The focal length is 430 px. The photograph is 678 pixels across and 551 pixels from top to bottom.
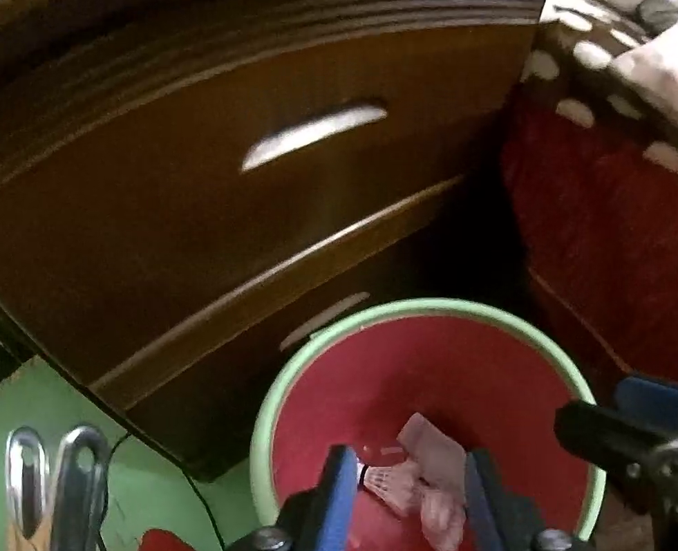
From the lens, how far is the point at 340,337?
31.1cm

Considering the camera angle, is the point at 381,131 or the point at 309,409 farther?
the point at 309,409

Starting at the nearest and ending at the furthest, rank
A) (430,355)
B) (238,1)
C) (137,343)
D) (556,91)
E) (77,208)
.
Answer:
(238,1) → (77,208) → (137,343) → (556,91) → (430,355)

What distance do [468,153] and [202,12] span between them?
0.26 m

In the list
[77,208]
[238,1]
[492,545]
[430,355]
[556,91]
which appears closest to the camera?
[492,545]

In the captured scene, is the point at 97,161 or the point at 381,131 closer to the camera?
the point at 97,161

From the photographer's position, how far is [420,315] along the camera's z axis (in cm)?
32.5

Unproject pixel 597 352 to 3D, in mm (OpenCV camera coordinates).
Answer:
(264, 72, 371)

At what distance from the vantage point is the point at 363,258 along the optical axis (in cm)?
35.6

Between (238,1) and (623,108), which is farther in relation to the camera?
(623,108)

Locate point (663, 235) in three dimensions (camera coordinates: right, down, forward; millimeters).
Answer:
(250, -43, 261)

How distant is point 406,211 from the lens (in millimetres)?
349

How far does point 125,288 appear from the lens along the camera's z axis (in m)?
0.21

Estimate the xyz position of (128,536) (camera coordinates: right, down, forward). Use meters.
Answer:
(-0.283, 0.307, 0.413)

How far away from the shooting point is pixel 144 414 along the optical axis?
291 millimetres

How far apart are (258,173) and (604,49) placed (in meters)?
0.27

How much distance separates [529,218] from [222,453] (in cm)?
40.3

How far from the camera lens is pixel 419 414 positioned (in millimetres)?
459

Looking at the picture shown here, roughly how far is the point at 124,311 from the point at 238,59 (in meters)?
0.15

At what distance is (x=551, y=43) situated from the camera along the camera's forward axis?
272 millimetres

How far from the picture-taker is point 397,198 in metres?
0.33

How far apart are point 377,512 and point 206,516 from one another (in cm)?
21.0

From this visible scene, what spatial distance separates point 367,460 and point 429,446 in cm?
7.6
